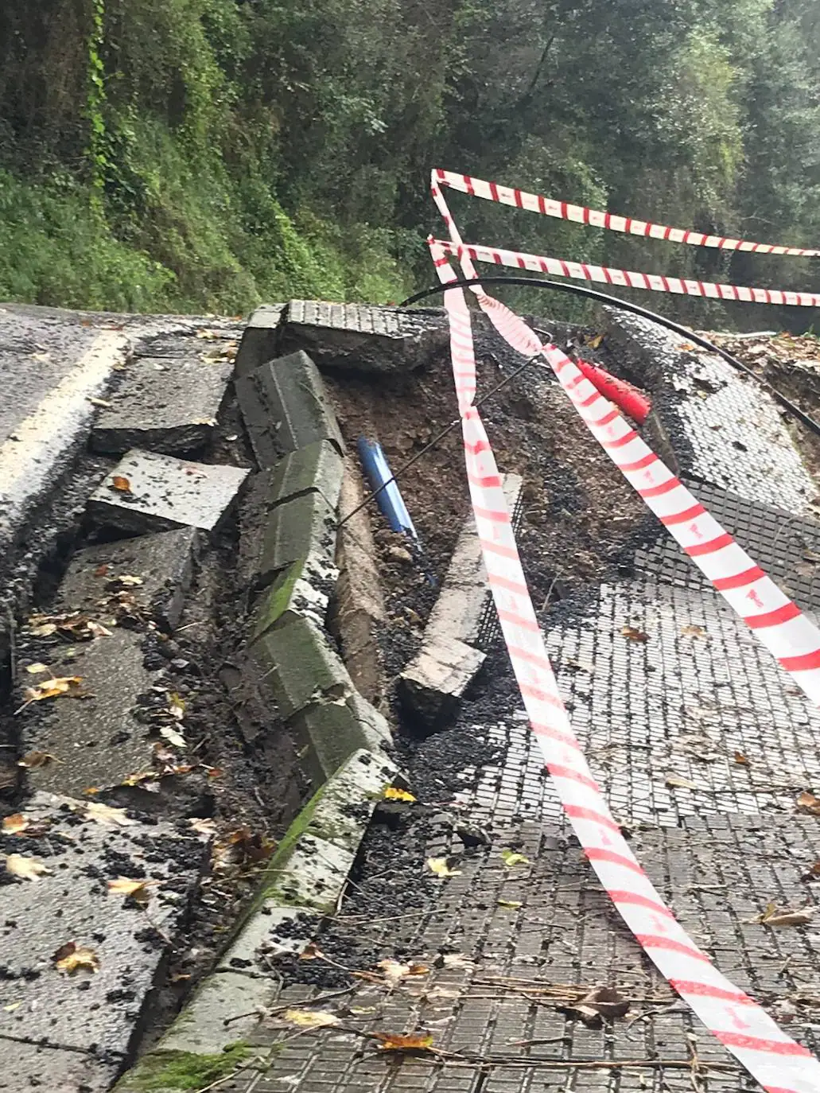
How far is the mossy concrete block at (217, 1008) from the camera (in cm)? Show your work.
Opposite edges: (155, 1051), (277, 983)
Actual size ~ 31.7 cm
Size in the image = sqrt((277 - 155)**2 + (1051 - 983)**2) = 140 px
Focal length ~ 1030 px
Distance = focal length * actual size / size in the image = 1030 * 31.7 / 140 = 233.2 cm
